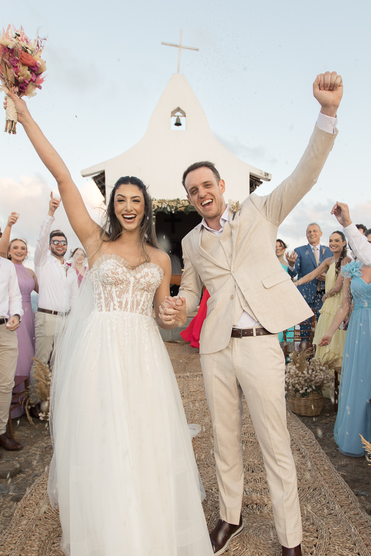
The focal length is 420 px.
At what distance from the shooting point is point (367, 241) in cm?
322

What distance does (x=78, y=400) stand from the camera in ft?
7.50

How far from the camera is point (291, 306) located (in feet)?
7.99

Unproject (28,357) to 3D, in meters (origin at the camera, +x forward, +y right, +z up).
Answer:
(5.90, -2.16, -1.11)

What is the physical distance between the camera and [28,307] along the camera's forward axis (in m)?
6.39

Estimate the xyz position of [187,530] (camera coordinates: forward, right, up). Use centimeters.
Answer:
(225, 1, -139)

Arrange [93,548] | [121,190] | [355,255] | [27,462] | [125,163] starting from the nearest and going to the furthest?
[93,548]
[121,190]
[355,255]
[27,462]
[125,163]

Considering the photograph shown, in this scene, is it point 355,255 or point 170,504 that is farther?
point 355,255

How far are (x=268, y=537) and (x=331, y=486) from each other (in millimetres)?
962

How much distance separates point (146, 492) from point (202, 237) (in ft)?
4.90

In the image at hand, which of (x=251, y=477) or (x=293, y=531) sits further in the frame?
(x=251, y=477)

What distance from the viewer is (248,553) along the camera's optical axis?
264 centimetres

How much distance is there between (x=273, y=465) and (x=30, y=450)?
3414 millimetres

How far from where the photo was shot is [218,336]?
2.49 metres

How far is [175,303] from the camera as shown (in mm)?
2608

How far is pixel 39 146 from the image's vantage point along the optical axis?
8.37ft

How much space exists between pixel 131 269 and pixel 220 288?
0.55m

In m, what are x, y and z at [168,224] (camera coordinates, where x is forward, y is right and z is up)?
(16.16, -0.62, 1.99)

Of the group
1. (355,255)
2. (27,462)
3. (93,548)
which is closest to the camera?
(93,548)

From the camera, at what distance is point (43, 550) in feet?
9.26

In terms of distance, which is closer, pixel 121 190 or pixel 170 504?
pixel 170 504

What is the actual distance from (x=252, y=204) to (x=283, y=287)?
0.55 meters

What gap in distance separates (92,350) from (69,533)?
1064 mm
